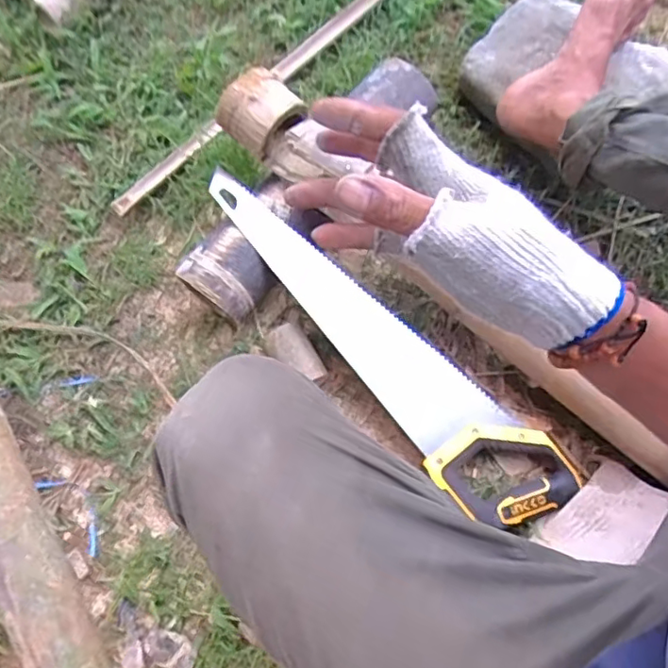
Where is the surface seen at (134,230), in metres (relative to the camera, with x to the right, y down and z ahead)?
(-0.298, -0.154, 0.872)

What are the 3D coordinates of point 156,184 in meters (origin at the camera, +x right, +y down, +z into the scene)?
(-0.259, -0.218, 0.850)

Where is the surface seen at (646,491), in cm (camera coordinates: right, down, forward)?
(34.5, 17.3, 64.5)

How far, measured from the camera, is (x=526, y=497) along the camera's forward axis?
671 millimetres

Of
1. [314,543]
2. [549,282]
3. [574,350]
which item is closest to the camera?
[549,282]

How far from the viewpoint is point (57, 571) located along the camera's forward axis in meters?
0.47

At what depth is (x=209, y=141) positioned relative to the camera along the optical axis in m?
0.85

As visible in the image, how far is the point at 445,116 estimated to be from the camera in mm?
901

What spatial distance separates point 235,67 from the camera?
3.138 feet

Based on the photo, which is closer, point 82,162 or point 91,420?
point 91,420

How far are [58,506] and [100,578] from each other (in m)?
0.11

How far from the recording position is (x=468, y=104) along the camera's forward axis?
907 millimetres

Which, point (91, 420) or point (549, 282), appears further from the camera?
point (91, 420)

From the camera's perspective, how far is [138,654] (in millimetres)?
671

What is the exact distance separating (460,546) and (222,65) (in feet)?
2.75

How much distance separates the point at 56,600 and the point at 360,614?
10.48 inches

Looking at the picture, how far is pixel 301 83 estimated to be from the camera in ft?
3.04

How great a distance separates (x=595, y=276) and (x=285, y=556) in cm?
23.4

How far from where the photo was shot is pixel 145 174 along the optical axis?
86.9cm

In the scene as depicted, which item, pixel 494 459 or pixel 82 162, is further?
pixel 82 162

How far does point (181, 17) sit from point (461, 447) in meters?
0.86

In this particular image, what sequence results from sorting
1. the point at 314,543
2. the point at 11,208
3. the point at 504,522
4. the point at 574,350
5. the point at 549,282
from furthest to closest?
1. the point at 11,208
2. the point at 504,522
3. the point at 314,543
4. the point at 574,350
5. the point at 549,282

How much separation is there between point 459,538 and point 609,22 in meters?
0.64
